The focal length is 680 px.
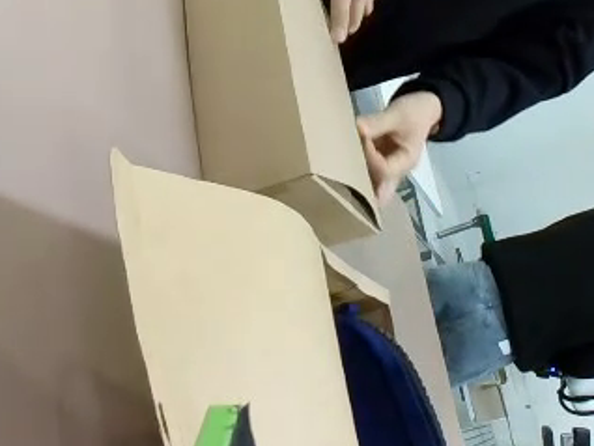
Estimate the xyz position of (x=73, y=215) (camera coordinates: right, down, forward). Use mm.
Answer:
(-120, -4, 350)

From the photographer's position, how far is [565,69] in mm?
840

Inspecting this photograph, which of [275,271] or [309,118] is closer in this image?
[275,271]

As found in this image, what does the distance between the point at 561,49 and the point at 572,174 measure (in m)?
3.26

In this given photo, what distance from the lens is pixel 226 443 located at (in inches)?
4.88

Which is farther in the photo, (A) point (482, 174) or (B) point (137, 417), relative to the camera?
(A) point (482, 174)

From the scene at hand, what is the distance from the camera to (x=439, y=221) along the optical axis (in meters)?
2.39

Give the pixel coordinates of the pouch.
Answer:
(389,435)

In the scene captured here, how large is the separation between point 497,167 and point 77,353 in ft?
12.65

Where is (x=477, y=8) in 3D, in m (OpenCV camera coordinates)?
(0.219, -0.271, 0.798)

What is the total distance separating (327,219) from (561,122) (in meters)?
3.43

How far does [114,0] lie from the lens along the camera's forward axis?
1.465 feet

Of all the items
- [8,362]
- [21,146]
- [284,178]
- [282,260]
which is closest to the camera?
[8,362]

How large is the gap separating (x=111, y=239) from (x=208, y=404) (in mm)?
143

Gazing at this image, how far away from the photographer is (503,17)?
0.81 metres

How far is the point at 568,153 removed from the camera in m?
3.85

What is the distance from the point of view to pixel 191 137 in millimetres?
508

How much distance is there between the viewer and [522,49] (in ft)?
2.76
